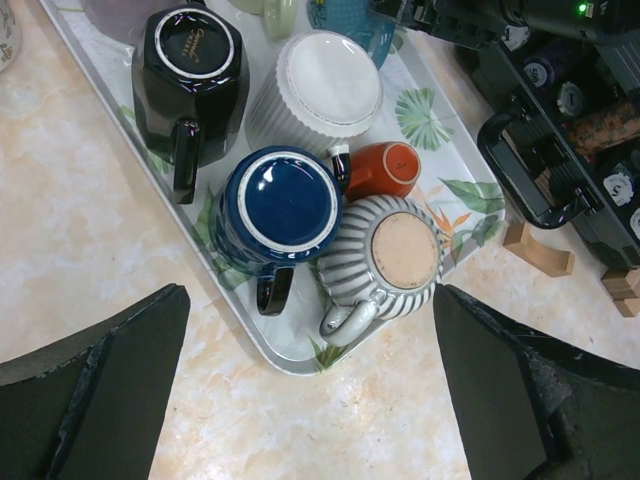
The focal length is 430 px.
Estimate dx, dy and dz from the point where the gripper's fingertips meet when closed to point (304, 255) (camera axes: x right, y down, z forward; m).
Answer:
(-0.007, -0.009, 0.141)

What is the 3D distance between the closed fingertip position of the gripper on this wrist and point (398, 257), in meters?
0.186

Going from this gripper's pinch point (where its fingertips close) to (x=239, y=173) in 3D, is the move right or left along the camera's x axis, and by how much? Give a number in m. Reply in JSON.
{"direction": "left", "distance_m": 0.050}

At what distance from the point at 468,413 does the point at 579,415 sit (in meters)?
0.051

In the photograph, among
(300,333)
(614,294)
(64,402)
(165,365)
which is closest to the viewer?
(64,402)

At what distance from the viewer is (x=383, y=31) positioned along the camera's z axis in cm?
39.6

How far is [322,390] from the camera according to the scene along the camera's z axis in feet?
1.213

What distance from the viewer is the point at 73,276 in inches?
12.46

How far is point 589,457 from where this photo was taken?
0.068m

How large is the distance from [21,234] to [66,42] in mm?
155

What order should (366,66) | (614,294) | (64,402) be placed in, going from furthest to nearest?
(614,294), (366,66), (64,402)

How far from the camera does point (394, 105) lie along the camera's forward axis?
44.8 centimetres

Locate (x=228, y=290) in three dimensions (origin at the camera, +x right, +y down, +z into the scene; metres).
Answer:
(-0.074, 0.041, 0.349)

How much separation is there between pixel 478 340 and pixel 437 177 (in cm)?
36.3

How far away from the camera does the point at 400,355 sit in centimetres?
40.3

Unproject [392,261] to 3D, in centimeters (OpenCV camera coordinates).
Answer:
(5.3, 1.6, 32.2)

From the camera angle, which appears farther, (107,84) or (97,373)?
(107,84)

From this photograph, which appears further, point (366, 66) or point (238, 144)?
point (238, 144)

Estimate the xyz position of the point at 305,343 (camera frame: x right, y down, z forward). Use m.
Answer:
(-0.013, 0.088, 0.368)

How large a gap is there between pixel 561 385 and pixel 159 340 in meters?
0.098

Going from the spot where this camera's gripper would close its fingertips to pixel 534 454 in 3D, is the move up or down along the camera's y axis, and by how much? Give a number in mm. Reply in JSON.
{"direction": "down", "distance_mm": 22}

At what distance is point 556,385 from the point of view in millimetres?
77

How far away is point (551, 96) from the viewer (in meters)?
0.469

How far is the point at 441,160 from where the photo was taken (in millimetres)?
459

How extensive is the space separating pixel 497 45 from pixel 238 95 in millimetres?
308

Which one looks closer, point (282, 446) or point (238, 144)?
point (282, 446)

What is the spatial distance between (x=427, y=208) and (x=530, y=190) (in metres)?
0.115
